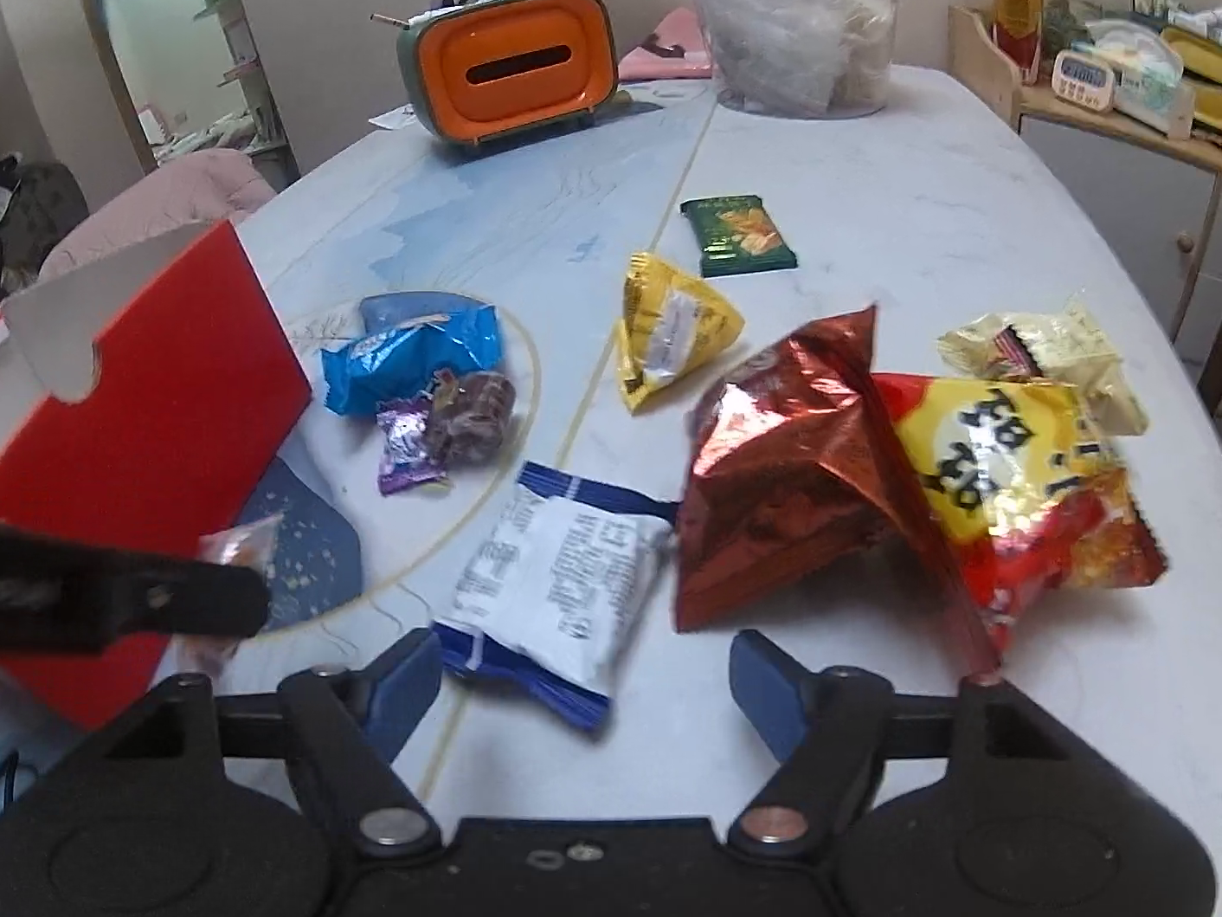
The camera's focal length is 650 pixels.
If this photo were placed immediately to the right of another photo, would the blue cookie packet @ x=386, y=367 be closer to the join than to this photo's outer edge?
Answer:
Yes.
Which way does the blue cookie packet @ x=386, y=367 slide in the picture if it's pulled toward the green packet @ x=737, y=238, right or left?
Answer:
Right.
